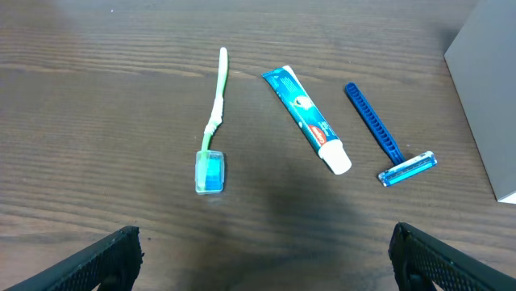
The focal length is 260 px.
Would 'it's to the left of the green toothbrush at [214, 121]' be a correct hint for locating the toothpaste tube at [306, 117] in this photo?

No

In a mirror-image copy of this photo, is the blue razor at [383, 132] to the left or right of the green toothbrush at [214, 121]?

Left

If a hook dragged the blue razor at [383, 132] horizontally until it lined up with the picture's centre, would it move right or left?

Left

